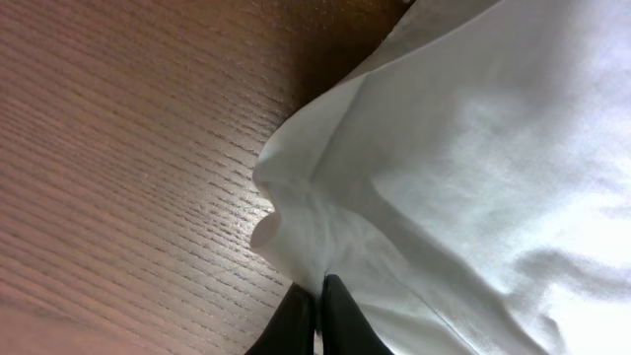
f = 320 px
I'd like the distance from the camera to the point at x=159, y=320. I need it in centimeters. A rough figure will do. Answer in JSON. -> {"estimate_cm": 15}
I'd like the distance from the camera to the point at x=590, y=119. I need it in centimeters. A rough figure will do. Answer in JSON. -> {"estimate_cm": 11}
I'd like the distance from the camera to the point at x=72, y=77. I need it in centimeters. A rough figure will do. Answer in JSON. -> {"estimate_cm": 12}
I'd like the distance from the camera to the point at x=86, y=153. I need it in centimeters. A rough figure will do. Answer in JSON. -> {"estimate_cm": 12}
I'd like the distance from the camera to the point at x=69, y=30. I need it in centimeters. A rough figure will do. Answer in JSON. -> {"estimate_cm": 11}
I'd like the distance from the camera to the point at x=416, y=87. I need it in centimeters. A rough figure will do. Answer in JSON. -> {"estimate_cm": 11}
